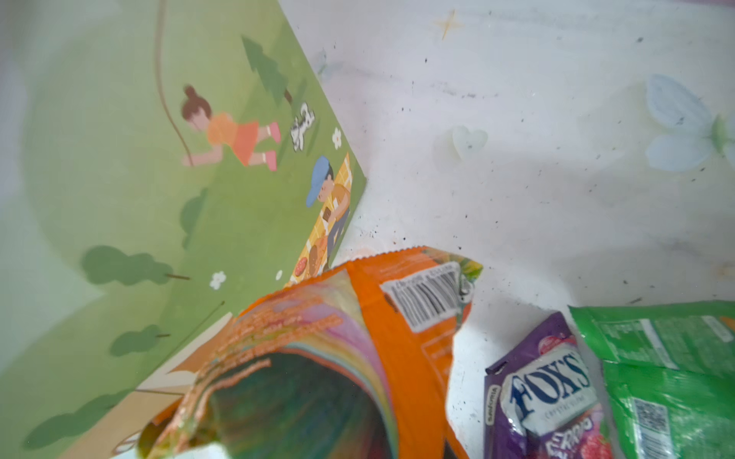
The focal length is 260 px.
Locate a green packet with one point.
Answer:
[668, 358]

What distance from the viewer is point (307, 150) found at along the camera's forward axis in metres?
0.167

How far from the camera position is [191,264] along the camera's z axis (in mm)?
111

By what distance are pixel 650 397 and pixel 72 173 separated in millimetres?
311

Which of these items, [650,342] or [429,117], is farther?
[429,117]

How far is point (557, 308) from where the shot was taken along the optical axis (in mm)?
211

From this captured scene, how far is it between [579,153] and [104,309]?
12.95 inches

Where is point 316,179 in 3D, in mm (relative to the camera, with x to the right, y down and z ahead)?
(-32, -42, 184)

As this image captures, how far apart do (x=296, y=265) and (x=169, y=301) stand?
0.283ft

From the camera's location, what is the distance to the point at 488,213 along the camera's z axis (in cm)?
23.8

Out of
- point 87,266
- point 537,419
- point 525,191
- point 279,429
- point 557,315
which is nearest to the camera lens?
point 279,429

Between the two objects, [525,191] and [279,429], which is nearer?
[279,429]

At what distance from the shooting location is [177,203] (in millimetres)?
100

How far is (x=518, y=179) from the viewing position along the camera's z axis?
23.7 centimetres

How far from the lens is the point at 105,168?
0.266ft

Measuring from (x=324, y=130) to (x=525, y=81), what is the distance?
0.214 m

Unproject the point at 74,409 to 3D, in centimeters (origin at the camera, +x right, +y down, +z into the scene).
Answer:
(-9.9, 5.4, 8.9)

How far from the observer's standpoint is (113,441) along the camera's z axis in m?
0.103
